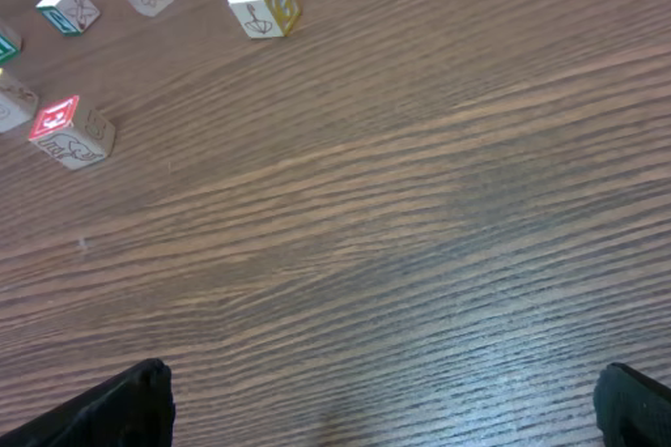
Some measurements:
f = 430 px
left-right and up-down from the gripper axis to the red-faced cube at column 73, row 133: 0.197 m to the left and 0.017 m up
the pale cream cube at column 7, row 98 lateral side vs the fingertips: Left
fingertip plane to the red-faced cube at column 73, row 133: 0.184 m
the pale cream cube at column 7, row 98 along-axis offset from the jaw tips: 0.258 m
